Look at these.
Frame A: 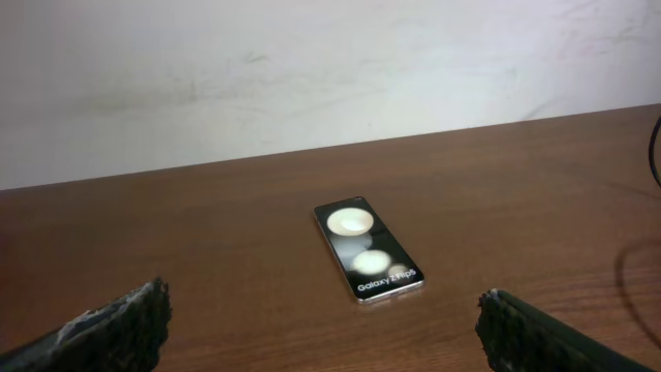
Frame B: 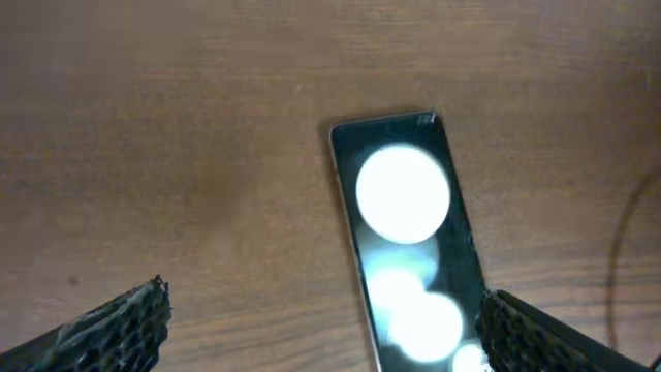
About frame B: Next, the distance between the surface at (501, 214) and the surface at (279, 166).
0.140 m.

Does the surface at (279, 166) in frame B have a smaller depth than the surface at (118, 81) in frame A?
Yes.

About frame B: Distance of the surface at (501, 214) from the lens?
0.208 m.

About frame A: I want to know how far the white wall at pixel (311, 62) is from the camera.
0.549 m.

